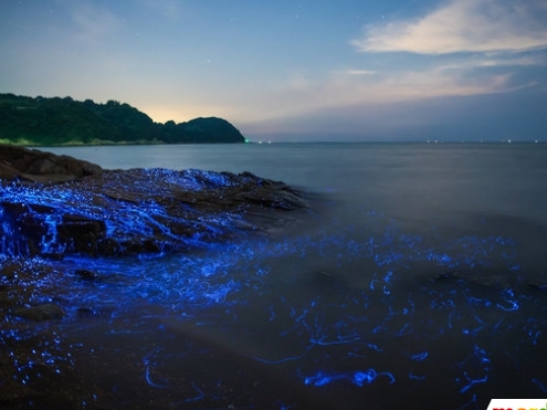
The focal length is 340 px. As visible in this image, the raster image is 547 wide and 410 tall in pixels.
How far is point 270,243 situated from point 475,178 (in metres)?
26.2

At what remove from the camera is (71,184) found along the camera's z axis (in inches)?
456

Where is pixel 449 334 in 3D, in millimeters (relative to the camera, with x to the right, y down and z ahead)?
(2600, 1911, 4770)

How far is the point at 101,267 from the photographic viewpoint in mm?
7196

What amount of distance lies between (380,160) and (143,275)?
53.3m

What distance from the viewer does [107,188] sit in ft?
38.8

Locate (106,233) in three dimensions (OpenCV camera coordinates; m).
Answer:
(-3.88, 0.67, 8.31)

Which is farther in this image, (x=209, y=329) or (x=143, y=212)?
(x=143, y=212)

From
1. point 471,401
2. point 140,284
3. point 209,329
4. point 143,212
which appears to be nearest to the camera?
point 471,401

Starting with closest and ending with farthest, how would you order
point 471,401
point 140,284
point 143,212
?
1. point 471,401
2. point 140,284
3. point 143,212

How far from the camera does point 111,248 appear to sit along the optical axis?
317 inches

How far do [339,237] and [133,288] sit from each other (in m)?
6.13

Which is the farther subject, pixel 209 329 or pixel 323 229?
pixel 323 229

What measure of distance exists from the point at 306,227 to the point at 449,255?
4652mm

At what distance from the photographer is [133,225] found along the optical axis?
8928mm

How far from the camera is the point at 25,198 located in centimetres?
873

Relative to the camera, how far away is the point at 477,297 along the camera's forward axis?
5864mm

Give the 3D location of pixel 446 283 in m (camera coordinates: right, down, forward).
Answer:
(3.54, 1.60, 6.57)

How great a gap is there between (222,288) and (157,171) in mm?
12050

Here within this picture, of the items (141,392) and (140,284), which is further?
(140,284)

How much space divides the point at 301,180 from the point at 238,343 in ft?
76.9

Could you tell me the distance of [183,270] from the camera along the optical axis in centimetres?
733

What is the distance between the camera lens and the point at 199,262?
782cm
